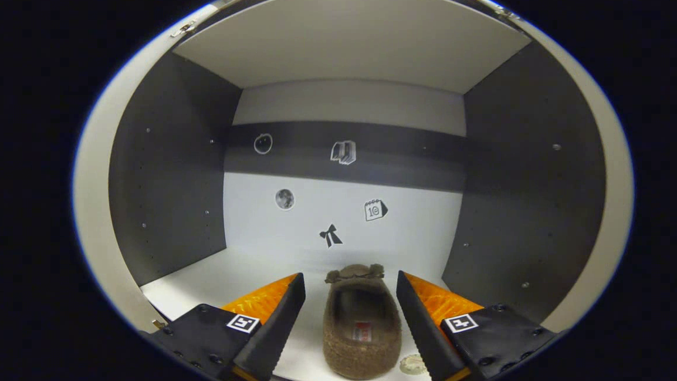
Relative to the camera, is the point at [322, 137] nearer than the point at [224, 310]? Answer yes or no.
no
How far is it from the point at [322, 137] over to the point at [301, 222]? Answer in a sentence.
The point at [322, 137] and the point at [301, 222] are 18.1 centimeters apart.
What's the length of the vector from the point at [340, 239] to the point at [224, 310]? Answer in a sentence.
The distance of the point at [340, 239] from the point at [224, 310] is about 27.9 centimeters.
how far away is the point at [392, 258] from the point at [297, 250]
Answer in a sentence.
The point at [392, 258] lies at a distance from the point at [297, 250] of about 18.6 centimeters.
Along the viewing direction, how far away is the point at [301, 222]? Answer in a sentence.
Along the camera's viewing axis, the point at [301, 222] is 34.3 centimeters out.
Report the depth value at the point at [392, 258]. Answer in a sentence.
The distance between the lens and the point at [392, 258] is 32.4 centimeters.
What's the camera's distance to the point at [297, 250]? Answer in a sentence.
By my estimate, the point at [297, 250] is 34.8 centimeters from the camera.
